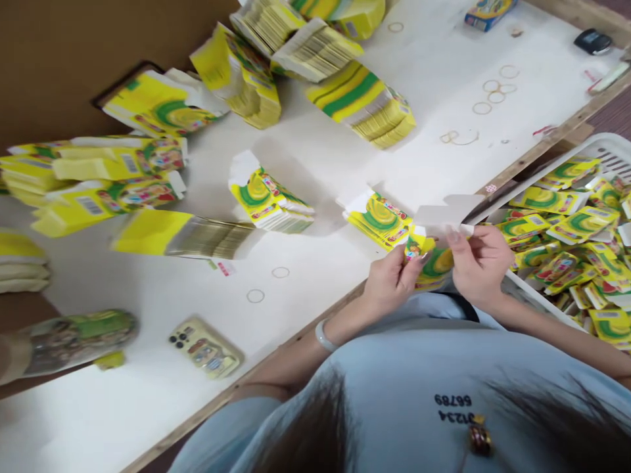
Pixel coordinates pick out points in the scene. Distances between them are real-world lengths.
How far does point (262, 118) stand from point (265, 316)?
19.88 inches

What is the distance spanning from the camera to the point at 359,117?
13.66 inches

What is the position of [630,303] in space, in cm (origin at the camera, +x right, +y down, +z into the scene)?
(60.2, 17.9, 23.7)

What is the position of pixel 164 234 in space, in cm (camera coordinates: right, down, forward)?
(-23.7, -0.6, 45.4)

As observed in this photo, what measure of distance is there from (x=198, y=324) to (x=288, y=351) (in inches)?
10.55

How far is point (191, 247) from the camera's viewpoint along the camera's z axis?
1.501 ft

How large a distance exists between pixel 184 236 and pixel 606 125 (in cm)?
162.8

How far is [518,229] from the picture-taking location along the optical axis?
33.0 cm

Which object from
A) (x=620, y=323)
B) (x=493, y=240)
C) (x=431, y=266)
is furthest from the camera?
(x=620, y=323)

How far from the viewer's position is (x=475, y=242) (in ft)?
0.610

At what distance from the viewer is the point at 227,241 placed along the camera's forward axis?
46.1 cm

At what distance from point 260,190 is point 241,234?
13.0cm

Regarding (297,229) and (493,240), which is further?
(297,229)

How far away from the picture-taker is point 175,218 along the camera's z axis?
448 millimetres

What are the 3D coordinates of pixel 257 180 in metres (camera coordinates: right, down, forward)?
(-0.088, -0.125, 0.400)

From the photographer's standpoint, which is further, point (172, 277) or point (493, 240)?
point (172, 277)

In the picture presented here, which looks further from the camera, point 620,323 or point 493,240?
point 620,323

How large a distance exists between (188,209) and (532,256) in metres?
0.721

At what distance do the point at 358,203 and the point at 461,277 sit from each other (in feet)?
0.805

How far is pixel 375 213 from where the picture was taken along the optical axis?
0.359m

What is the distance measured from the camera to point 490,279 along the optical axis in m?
0.172

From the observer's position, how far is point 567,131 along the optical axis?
233 millimetres

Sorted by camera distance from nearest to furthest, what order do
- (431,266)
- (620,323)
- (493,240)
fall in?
(493,240) < (431,266) < (620,323)
